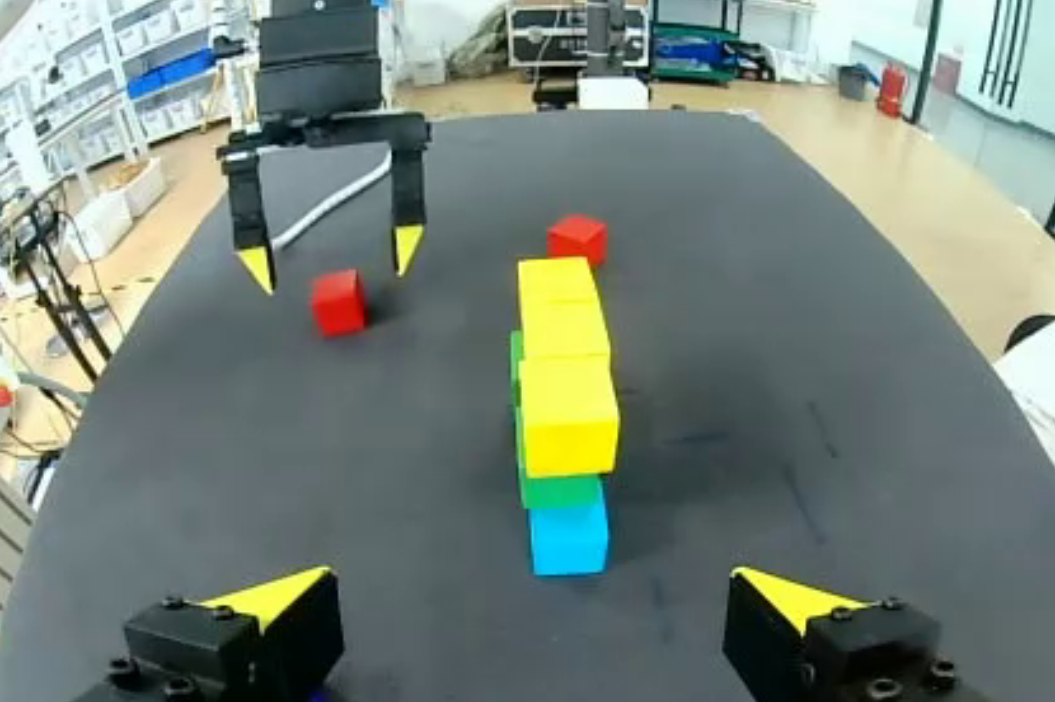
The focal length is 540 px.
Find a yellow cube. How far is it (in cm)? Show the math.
Position in the image: (568, 395)
Edge pixels: (566, 359), (574, 474)
Size in the image = sqrt((574 - 566)^2 + (474 - 359)^2) = 115 px
True size: about 3.9 cm
Depth = focal length * true size / size in the image = 540 * 3.9 / 115 = 18.3 cm
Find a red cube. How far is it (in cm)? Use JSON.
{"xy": [578, 235], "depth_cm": 35.7}
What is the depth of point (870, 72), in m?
3.224
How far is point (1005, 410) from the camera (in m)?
0.270
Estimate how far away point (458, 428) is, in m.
0.278
